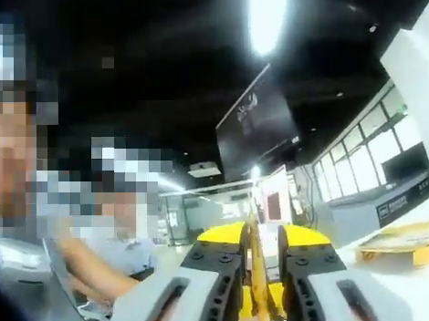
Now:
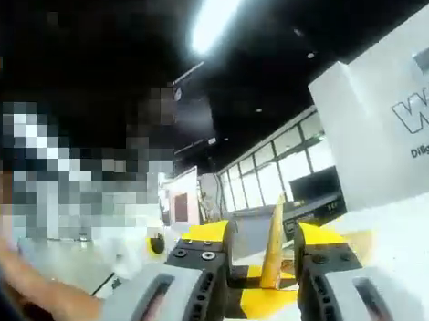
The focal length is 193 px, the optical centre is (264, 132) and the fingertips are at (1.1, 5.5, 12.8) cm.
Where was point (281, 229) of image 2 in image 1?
[374, 216]
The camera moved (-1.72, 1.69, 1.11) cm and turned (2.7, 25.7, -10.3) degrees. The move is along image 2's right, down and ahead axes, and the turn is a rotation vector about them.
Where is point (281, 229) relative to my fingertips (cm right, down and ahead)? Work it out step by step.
Same point in image 1: (374, 216)
Lens distortion: too large to triangulate
Depth by eye ≈ 11.0 cm
Right of the camera ≈ 1.0 cm
Down from the camera ≈ 6.1 cm
Offset = (right, down, depth) - fingertips = (1.0, 6.1, 11.0) - (1.1, 5.5, 12.8) = (-0.1, 0.6, -1.8) cm
Would the fingertips close on that exact spot? yes
